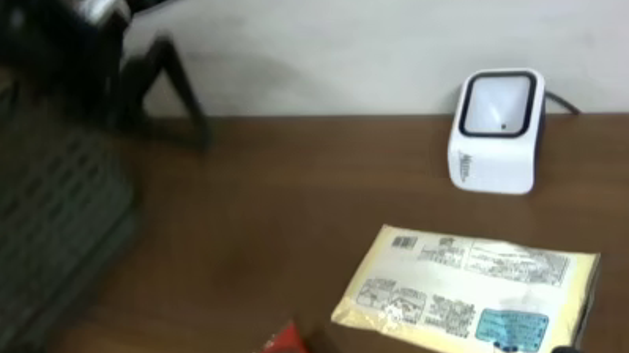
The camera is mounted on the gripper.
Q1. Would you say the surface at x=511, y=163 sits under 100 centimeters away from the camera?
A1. Yes.

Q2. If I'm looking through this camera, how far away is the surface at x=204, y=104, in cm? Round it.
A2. Roughly 91 centimeters from the viewpoint.

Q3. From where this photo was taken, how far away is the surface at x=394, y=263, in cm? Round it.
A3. It's roughly 51 centimeters from the lens.

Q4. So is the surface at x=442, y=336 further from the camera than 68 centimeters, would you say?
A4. No.

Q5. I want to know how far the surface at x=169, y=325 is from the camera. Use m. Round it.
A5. Maybe 0.59 meters.

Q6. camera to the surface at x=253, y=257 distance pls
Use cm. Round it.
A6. The depth is 63 centimeters.

